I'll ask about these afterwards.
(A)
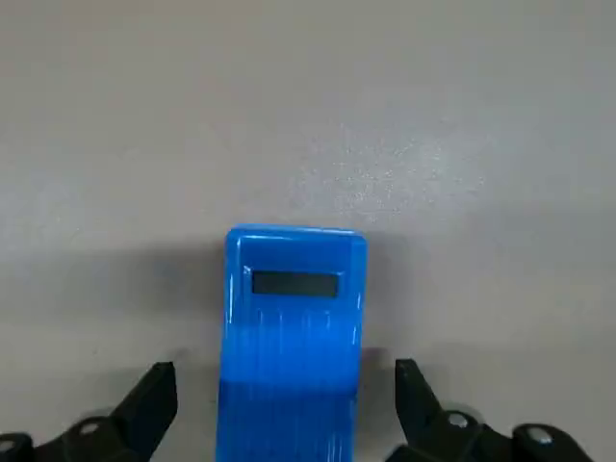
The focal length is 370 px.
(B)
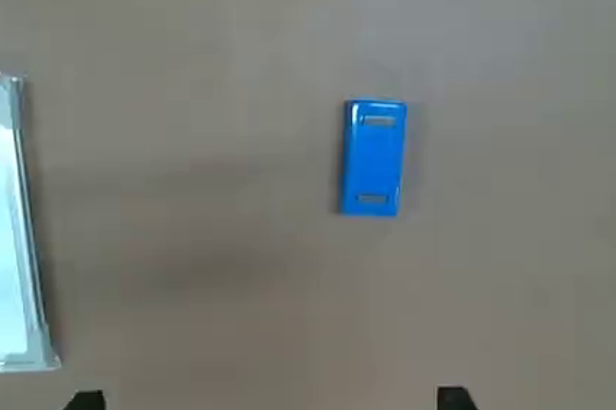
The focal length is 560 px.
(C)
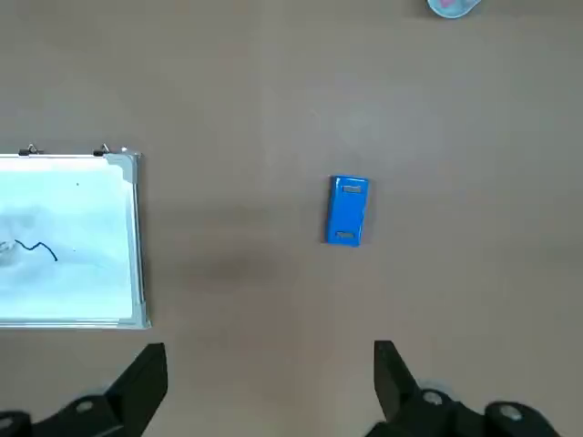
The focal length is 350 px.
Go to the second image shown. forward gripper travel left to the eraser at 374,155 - 371 mm
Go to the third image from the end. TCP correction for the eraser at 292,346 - right: 3 mm, then up: 17 mm
